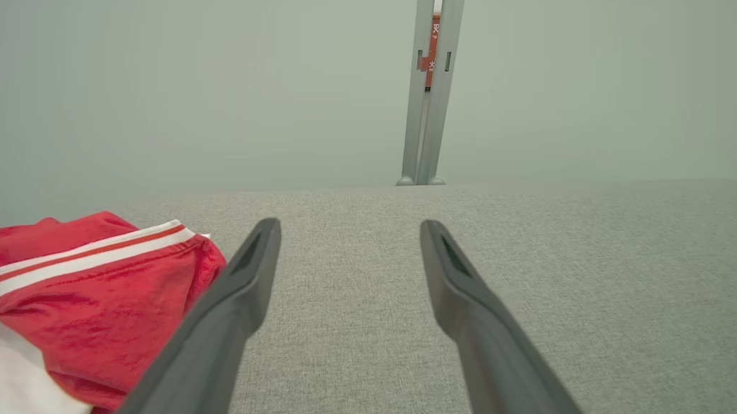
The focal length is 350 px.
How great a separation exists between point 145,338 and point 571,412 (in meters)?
0.189

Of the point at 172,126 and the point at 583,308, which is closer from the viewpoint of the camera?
the point at 583,308

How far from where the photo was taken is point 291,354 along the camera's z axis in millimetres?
226

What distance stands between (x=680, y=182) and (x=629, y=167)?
359mm

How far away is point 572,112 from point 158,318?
826mm

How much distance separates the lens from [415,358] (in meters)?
0.229

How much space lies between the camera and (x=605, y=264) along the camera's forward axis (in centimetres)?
32.5

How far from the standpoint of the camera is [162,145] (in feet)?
2.188

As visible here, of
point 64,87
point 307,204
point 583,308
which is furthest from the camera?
point 64,87

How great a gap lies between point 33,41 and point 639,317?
36.06 inches

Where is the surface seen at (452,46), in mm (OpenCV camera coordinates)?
(154, -297, 659)

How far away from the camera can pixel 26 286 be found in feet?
0.501

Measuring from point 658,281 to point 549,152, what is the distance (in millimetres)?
537

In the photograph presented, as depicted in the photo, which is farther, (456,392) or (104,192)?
(104,192)

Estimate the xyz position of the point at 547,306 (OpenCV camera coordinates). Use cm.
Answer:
(13.6, 7.6, 27.6)

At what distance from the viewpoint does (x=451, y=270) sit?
0.090 m

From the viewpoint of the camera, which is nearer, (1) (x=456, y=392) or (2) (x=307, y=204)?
(1) (x=456, y=392)

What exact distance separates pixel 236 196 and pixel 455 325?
0.387 m

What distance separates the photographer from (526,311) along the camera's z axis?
27.0 centimetres

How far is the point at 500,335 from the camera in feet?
0.238

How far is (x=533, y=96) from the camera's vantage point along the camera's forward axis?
2.381 feet

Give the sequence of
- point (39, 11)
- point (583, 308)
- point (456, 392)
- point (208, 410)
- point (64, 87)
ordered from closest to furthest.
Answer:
point (208, 410) < point (456, 392) < point (583, 308) < point (39, 11) < point (64, 87)

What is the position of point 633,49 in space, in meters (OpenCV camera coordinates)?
(0.513, -0.306, 0.705)
